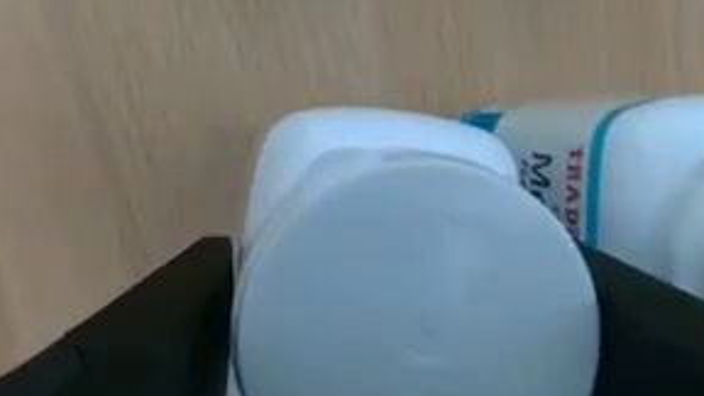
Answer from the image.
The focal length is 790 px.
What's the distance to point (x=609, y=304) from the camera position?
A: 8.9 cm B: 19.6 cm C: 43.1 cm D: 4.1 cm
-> A
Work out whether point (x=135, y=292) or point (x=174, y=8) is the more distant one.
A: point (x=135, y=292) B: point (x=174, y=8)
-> B
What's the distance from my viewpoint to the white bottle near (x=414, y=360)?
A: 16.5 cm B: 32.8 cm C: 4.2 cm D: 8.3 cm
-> D
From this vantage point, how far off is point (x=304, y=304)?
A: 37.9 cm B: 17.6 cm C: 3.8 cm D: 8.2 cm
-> D
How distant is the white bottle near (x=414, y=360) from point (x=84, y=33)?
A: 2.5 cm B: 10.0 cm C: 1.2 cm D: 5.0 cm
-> B
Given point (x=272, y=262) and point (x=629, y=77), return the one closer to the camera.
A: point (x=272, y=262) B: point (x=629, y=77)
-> A
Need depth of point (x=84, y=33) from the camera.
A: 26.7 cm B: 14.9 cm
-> B
